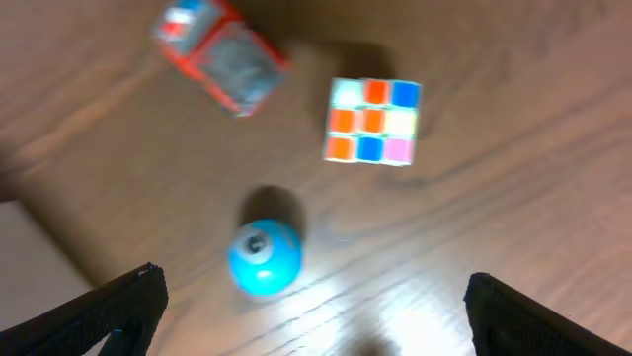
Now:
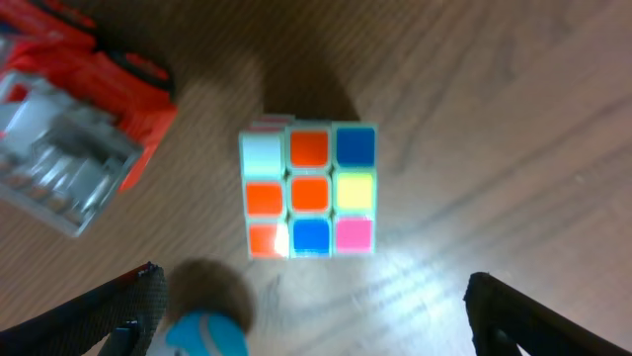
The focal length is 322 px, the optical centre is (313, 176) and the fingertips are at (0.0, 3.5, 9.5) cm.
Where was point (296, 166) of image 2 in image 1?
[367, 102]
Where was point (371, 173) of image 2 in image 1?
[414, 112]
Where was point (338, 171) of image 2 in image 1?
[392, 108]
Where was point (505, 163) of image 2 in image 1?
[500, 138]
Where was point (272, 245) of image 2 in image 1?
[344, 152]
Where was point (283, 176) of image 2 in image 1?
[357, 108]
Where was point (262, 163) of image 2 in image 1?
[346, 98]
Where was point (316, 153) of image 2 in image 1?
[380, 95]
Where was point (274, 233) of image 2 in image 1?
[347, 144]
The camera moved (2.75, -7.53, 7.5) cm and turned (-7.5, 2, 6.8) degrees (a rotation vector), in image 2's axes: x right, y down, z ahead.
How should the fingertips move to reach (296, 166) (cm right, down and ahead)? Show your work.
In image 1: (367, 102)
Lens distortion: small
Corrected for the turn = (367, 102) rotated by (7.5, -2, -6.8) degrees = (345, 51)
Parallax in y = 51 - 166 = -115 px
Pixels from centre = 51 - 176 = -125 px
Depth = (focal length × move down - pixels from centre × move ahead) / parallax = (322 × (-7.53) - (-125) × 7.5) / (-115) = (-2424.66 - (-937.5)) / (-115) = -1487.16 / (-115) = 12.9 cm
Right of the camera = (x - centre x) × depth / focal length = (296 - 313) × 12.9 / 322 = -0.7 cm
Down from the camera = (y - centre y) × depth / focal length = (166 - 176) × 12.9 / 322 = -0.4 cm
From the fingertips = (right, down, depth) - fingertips = (-0.7, -0.4, 12.9) - (0.0, 3.5, 9.5) = (-0.7, -3.9, 3.4) cm
Between the fingers? no
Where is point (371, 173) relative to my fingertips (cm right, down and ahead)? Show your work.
In image 1: (414, 112)
Lens distortion: small
Corrected for the turn = (414, 112) rotated by (7.5, -2, -6.8) degrees = (394, 56)
Parallax in y = 56 - 173 = -117 px
Pixels from centre = 56 - 176 = -120 px
Depth = (focal length × move down - pixels from centre × move ahead) / parallax = (322 × (-7.53) - (-120) × 7.5) / (-117) = (-2424.66 - (-900)) / (-117) = -1524.66 / (-117) = 13.0 cm
Right of the camera = (x - centre x) × depth / focal length = (371 - 313) × 13.0 / 322 = 2.3 cm
Down from the camera = (y - centre y) × depth / focal length = (173 - 176) × 13.0 / 322 = -0.1 cm
From the fingertips = (right, down, depth) - fingertips = (2.3, -0.1, 13.0) - (0.0, 3.5, 9.5) = (2.3, -3.6, 3.5) cm
Between the fingers? no
